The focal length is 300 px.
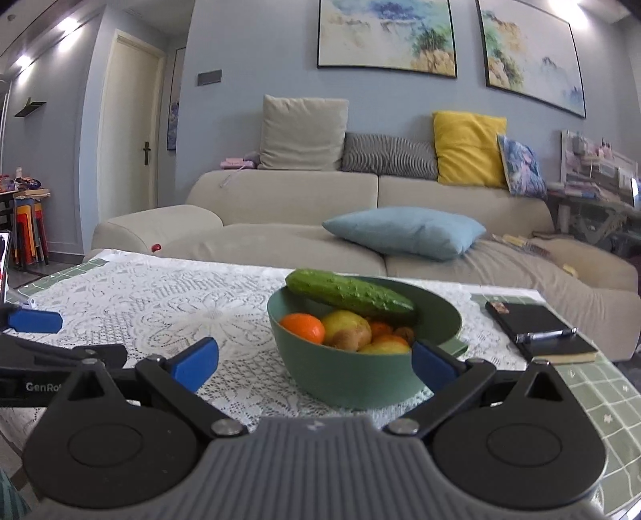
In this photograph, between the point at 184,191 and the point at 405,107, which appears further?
the point at 184,191

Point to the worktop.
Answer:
[593,400]

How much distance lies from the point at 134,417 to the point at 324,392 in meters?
0.214

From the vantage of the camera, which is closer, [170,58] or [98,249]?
[98,249]

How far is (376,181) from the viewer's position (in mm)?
1386

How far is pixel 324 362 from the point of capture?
0.226 m

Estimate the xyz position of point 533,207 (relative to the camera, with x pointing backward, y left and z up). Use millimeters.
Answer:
(-1238, -1132, 321)

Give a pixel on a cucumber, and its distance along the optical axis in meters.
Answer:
(349, 294), 0.325 meters

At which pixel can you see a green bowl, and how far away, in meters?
[361,376], 0.225 meters

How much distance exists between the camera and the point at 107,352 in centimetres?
16.2

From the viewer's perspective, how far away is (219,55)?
145.5cm

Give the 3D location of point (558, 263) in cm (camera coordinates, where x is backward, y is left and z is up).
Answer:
(-86.4, -91.7, 2.1)

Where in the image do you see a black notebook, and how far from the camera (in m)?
(541, 332), 0.355 m

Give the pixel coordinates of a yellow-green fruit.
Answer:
[345, 326]

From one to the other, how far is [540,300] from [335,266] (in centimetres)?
52.6

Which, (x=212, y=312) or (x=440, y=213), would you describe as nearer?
(x=212, y=312)

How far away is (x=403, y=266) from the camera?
796 mm

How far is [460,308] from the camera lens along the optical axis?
0.501 m

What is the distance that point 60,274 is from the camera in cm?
56.5

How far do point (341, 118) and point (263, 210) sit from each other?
62.9 centimetres

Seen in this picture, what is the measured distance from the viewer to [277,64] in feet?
4.703

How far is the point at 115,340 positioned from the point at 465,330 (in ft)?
1.675
